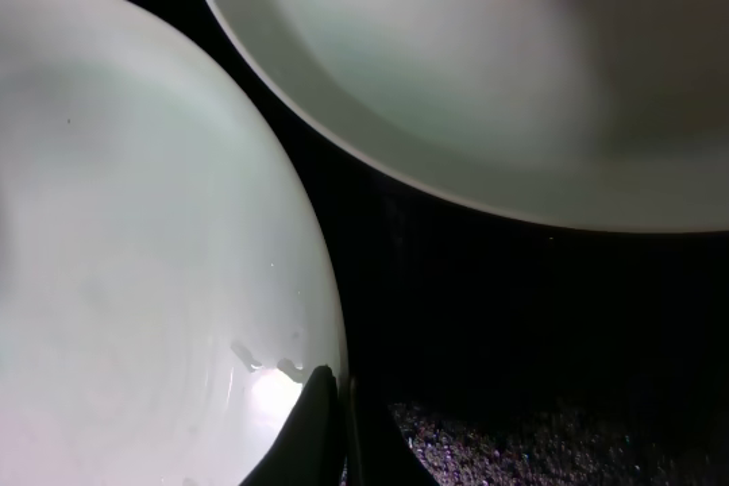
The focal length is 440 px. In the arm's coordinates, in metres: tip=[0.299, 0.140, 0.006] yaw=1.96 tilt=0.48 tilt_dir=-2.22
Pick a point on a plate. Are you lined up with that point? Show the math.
Plate: pixel (108, 243)
Spot straight below the gripper: (342, 388)
Error right in the image ≈ -0.066 m
Error up in the image ≈ 0.034 m
Image right, in the arm's axes = (cos(yaw), sin(yaw)) = (cos(1.96), sin(1.96)) = (-0.379, 0.925)
Image up, in the arm's axes = (-sin(yaw), cos(yaw)) = (-0.925, -0.379)
Move = error right × image right + error up × image up = -0.066 × (-0.379, 0.925) + 0.034 × (-0.925, -0.379) = (-0.006, -0.074) m
Goal = tip + move = (0.299, 0.140) + (-0.006, -0.074) = (0.293, 0.066) m
Distance to move = √((-0.006)² + (-0.074)²) = 0.074 m
Lined up (within 0.02 m)? 0.074 ≥ 0.02, so no
